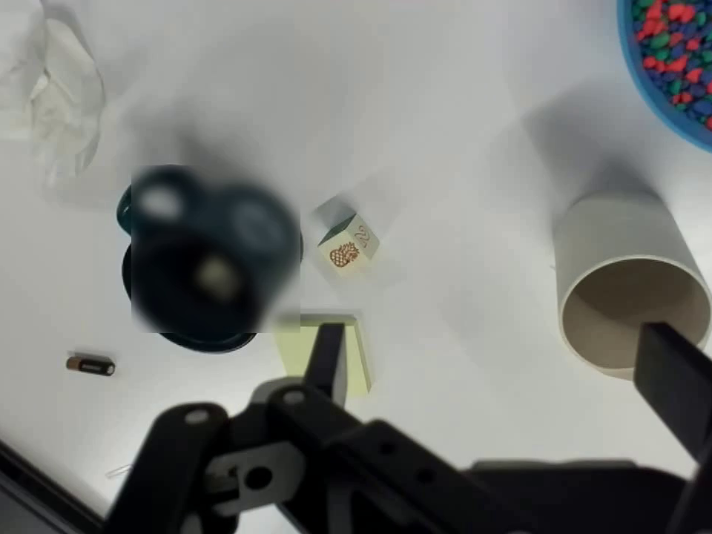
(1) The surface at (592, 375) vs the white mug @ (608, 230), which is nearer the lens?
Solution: The white mug @ (608, 230) is in front.
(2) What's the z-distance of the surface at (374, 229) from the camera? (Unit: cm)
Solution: Looks like 41.7 centimeters.
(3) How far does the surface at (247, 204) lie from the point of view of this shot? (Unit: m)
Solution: Roughly 0.397 meters from the viewpoint.
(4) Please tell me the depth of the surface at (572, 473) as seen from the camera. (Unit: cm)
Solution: About 9.2 centimeters.
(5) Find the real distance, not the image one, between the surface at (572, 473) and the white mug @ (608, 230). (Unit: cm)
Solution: Around 24.3 centimeters, point to point.
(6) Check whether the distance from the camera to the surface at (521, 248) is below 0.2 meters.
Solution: no
